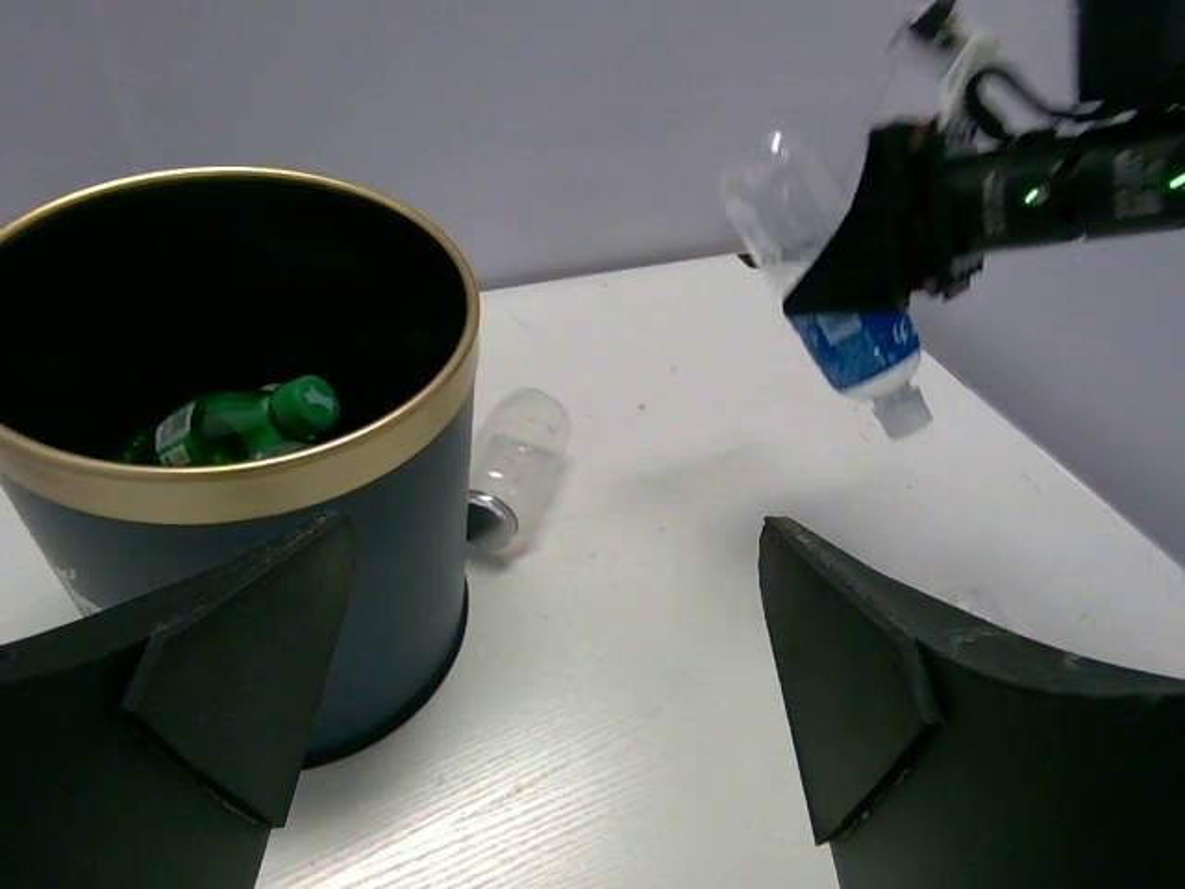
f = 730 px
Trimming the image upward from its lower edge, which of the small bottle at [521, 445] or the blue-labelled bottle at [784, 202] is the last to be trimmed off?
The blue-labelled bottle
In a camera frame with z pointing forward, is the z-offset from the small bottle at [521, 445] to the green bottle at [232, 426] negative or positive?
Negative
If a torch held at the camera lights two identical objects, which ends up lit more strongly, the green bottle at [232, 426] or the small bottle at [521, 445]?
The green bottle
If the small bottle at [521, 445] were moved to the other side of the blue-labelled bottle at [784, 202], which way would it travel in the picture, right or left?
Right
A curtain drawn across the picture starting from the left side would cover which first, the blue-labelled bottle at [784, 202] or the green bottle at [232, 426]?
The green bottle
